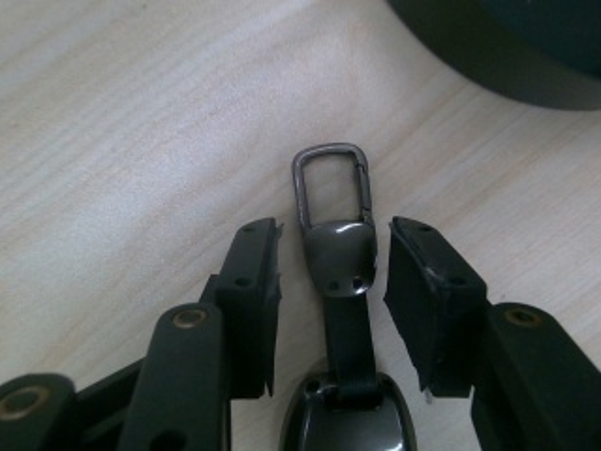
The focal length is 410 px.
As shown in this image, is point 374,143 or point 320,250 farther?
point 374,143

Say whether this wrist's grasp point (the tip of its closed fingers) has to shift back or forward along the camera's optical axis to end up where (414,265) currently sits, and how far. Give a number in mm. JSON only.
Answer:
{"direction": "back", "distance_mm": 31}

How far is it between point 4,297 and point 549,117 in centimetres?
16.9

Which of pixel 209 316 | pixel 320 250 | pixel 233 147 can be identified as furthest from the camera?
pixel 233 147

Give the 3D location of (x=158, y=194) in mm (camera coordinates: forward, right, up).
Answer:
(115, -40, 9)

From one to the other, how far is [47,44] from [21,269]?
0.207 feet

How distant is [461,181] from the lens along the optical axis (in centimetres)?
12.2

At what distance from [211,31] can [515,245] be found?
0.361ft

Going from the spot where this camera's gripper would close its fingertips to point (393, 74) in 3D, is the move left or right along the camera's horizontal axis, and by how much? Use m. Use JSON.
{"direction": "right", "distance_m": 0.018}

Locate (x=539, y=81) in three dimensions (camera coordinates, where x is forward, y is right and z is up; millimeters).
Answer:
(103, 60, 36)

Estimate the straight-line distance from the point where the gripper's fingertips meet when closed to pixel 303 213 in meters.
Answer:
0.01

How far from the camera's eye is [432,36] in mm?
110

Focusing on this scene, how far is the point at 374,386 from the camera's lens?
0.306ft

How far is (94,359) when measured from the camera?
4.68 inches

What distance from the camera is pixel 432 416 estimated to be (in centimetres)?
13.0

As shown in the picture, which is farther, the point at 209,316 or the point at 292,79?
the point at 292,79

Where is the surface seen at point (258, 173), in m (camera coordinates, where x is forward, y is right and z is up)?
(0.117, -0.012, 0.015)

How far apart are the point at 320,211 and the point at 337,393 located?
0.05 meters

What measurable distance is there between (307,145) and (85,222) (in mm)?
67

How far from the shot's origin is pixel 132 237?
11.6cm

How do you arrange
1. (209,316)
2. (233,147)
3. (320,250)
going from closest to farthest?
(209,316) → (320,250) → (233,147)

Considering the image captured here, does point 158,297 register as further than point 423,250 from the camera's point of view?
Yes

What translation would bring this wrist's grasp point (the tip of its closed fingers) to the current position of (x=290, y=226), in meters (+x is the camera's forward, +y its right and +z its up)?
(0.007, -0.012, 0.006)

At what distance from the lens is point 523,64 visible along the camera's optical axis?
0.320 feet

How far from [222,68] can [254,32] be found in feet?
0.04

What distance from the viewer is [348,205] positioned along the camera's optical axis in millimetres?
120

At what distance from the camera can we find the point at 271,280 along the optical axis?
0.276 ft
